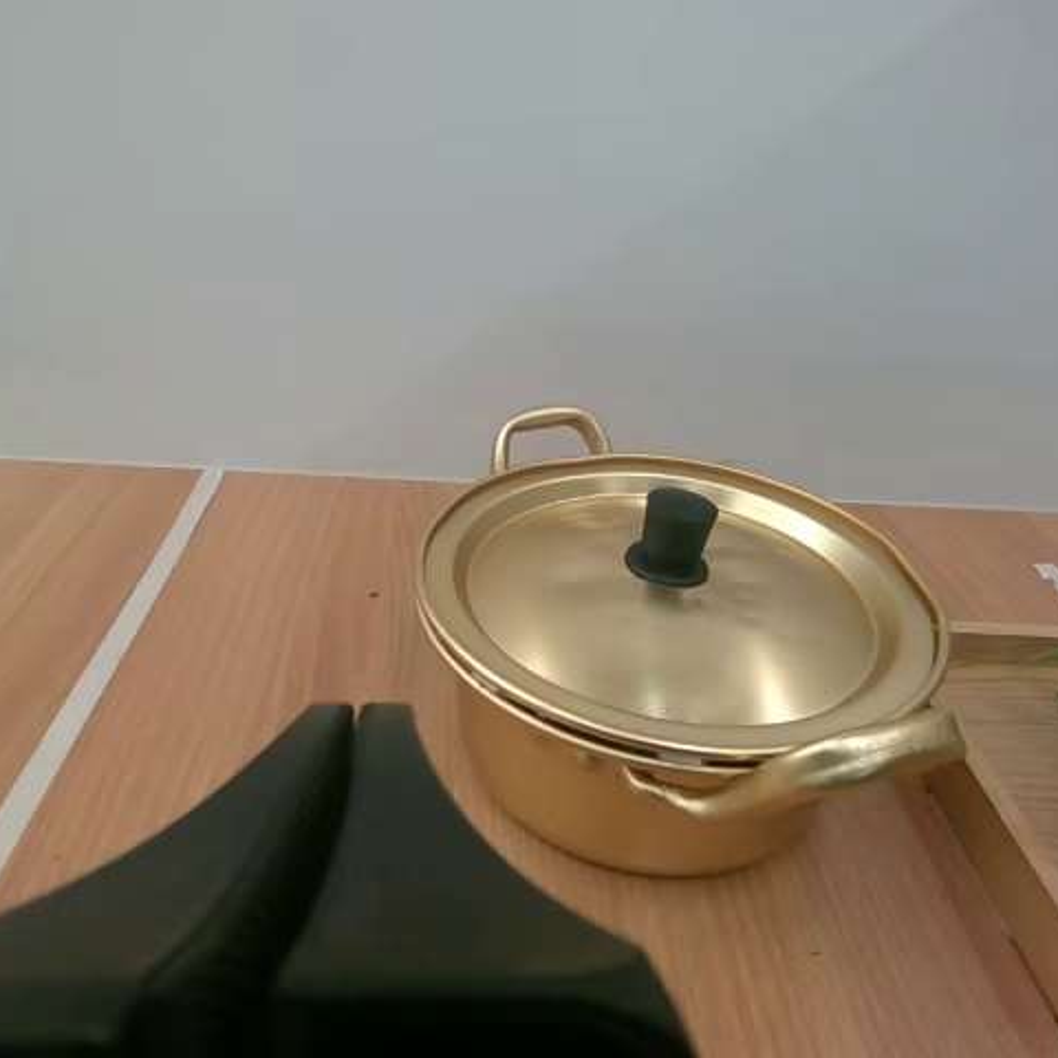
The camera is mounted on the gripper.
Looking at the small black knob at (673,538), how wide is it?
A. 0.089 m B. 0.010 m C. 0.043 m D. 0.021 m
D
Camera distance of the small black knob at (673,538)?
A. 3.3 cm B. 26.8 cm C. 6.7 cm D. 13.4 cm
B
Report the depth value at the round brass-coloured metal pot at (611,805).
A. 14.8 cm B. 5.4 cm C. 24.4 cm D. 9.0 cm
C
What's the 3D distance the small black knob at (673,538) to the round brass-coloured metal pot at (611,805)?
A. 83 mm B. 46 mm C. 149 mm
A
